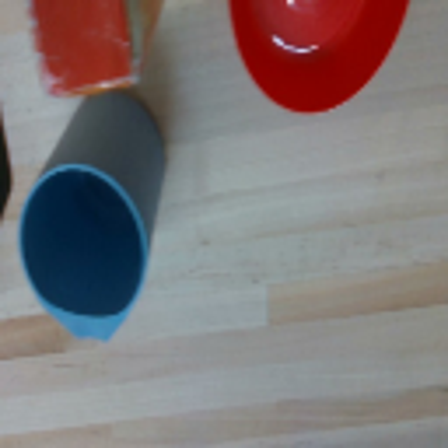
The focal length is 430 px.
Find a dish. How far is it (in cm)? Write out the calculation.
Pixel: (316, 47)
Edge pixels: (243, 56), (383, 56)
Size in pixels = 383 - 243 = 140 px
Physical size ~ 9.3 cm
Depth = focal length * physical size / size in pixels = 430 * 9.3 / 140 = 28.6 cm
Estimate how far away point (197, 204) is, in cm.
36.0
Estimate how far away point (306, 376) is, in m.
0.421
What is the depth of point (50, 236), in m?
0.289
